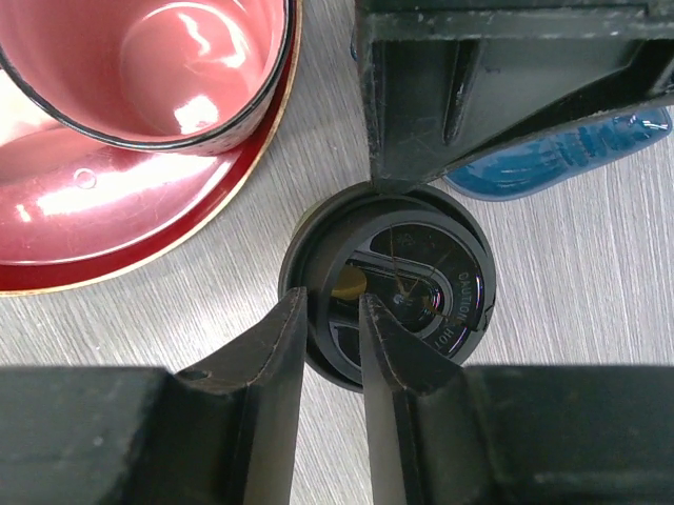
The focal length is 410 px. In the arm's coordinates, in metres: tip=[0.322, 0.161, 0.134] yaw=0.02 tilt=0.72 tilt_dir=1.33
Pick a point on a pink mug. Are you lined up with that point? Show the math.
Pink mug: pixel (164, 76)
Going straight down, the gripper lands at: (330, 301)
Offset right in the picture ≈ -0.071 m
Offset up in the picture ≈ 0.098 m
Picture right, in the arm's axes = (cos(yaw), sin(yaw)) = (cos(0.02), sin(0.02)) = (1.000, 0.020)
Picture up, in the arm's axes = (-sin(yaw), cos(yaw)) = (-0.020, 1.000)
Move = offset right × picture right + offset up × picture up = -0.071 × (1.000, 0.020) + 0.098 × (-0.020, 1.000) = (-0.073, 0.097) m
New position = tip + move = (0.322, 0.161) + (-0.073, 0.097) = (0.249, 0.258) m
Distance to move = √((-0.073)² + 0.097²) = 0.121 m
Lined up (within 0.02 m)? 0.121 ≥ 0.02, so no
